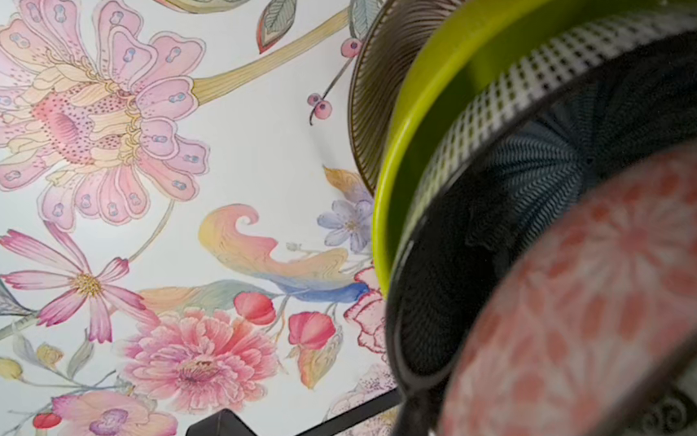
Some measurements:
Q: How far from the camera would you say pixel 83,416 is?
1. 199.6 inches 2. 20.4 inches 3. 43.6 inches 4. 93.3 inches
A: 2. 20.4 inches
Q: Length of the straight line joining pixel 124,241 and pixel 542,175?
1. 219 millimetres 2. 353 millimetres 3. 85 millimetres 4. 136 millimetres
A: 2. 353 millimetres
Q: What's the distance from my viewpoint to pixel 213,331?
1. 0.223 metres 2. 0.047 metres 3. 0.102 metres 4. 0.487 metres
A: 4. 0.487 metres
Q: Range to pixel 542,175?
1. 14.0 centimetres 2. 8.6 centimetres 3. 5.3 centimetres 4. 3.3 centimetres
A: 1. 14.0 centimetres
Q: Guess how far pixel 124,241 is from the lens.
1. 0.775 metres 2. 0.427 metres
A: 2. 0.427 metres
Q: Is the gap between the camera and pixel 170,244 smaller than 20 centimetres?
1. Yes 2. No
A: 2. No
